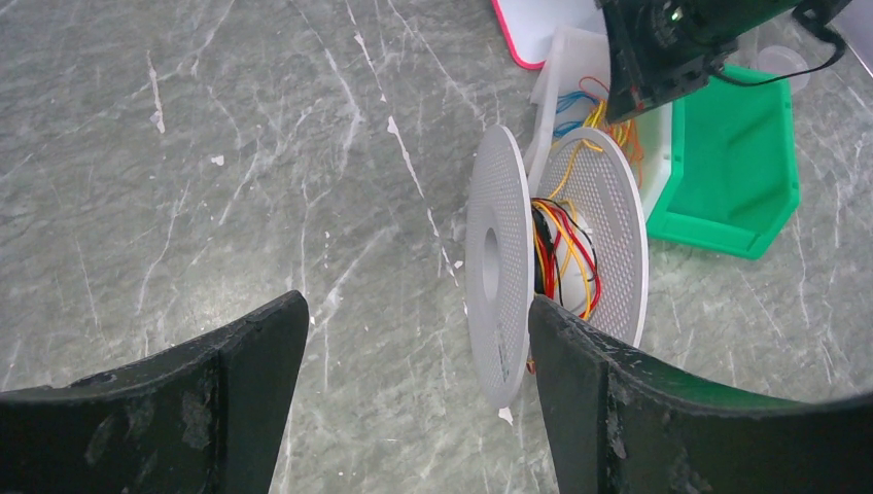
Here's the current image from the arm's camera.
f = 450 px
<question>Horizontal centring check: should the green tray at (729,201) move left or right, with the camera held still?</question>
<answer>Left</answer>
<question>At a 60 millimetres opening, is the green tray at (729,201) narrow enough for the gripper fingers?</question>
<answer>No</answer>
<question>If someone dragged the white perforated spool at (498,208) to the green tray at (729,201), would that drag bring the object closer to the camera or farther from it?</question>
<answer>Farther</answer>
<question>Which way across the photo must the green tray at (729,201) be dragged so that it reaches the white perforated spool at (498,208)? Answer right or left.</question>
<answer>Left</answer>
